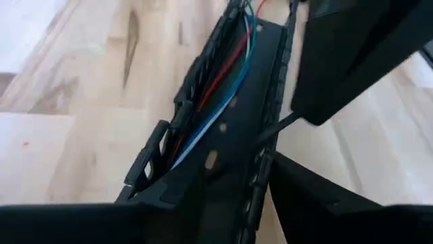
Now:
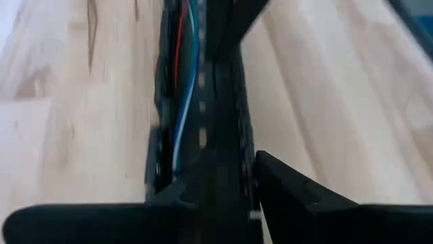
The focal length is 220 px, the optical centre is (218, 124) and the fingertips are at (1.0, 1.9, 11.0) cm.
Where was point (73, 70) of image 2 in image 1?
[104, 87]
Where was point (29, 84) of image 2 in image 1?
[51, 97]
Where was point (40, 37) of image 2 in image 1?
[75, 45]
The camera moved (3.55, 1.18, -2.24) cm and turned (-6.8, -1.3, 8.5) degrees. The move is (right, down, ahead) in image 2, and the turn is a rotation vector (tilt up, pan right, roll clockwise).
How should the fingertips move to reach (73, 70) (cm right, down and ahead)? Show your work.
Match in image 1: (104, 87)
Lens distortion: small
Without the rotation = (104, 87) rotated by (6.8, 1.3, -8.5) degrees = (102, 78)
Disparity in x = 102 - 73 = 29 px
Pixels from centre = 102 - 218 = -116 px
Depth = (focal length * move right - pixels from centre * move ahead) / disparity = (220 * 3.55 - (-116) * (-2.24)) / 29 = (781 - 259.84) / 29 = 521.16 / 29 = 18.0 cm
Right of the camera ~ -12.0 cm
Down from the camera ~ -4.5 cm
From the fingertips = (right, down, depth) - fingertips = (-12.0, -4.5, 18.0) - (1.0, 1.9, 11.0) = (-13.0, -6.4, 7.0) cm
Is that point where the fingertips would close? no
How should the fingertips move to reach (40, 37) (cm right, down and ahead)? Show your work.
Match in image 1: (75, 45)
Lens distortion: small
Without the rotation = (75, 45) rotated by (6.8, 1.3, -8.5) degrees = (63, 39)
Disparity in x = 63 - 40 = 23 px
Pixels from centre = 63 - 218 = -155 px
Depth = (focal length * move right - pixels from centre * move ahead) / disparity = (220 * 3.55 - (-155) * (-2.24)) / 23 = (781 - 347.2) / 23 = 433.8 / 23 = 18.9 cm
Right of the camera ~ -15.5 cm
Down from the camera ~ -7.5 cm
From the fingertips = (right, down, depth) - fingertips = (-15.5, -7.5, 18.9) - (1.0, 1.9, 11.0) = (-16.5, -9.4, 7.9) cm
Is that point where the fingertips would close? no
